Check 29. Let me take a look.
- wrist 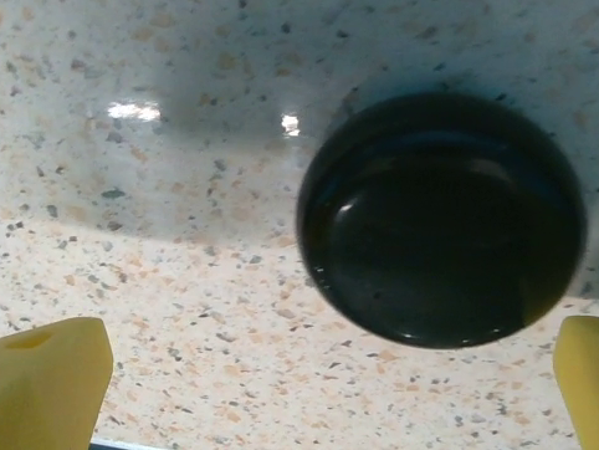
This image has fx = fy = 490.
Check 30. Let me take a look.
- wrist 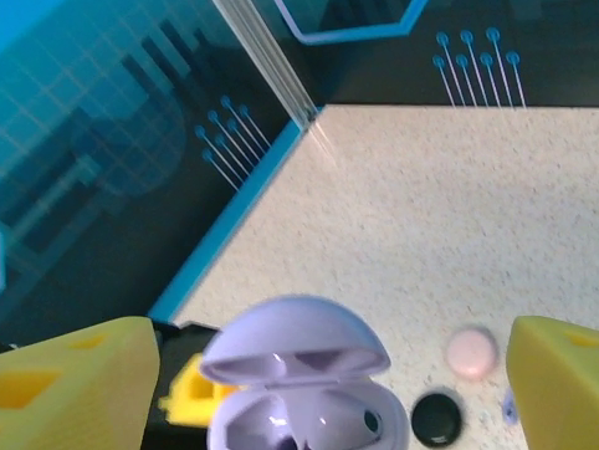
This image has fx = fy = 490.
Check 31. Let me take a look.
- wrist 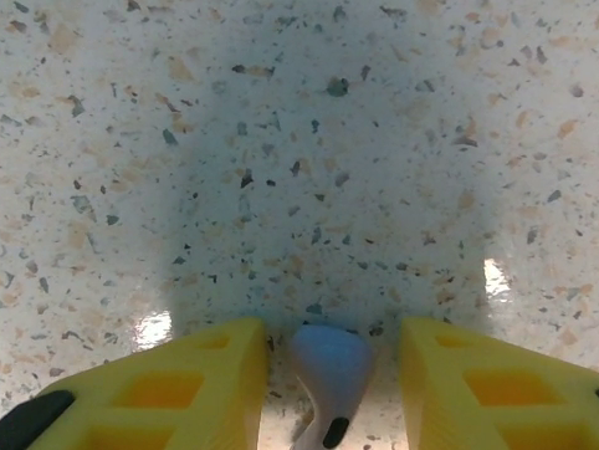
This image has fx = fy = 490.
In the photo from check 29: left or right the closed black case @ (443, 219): Right.
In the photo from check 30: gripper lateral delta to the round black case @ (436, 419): Right 10 cm.
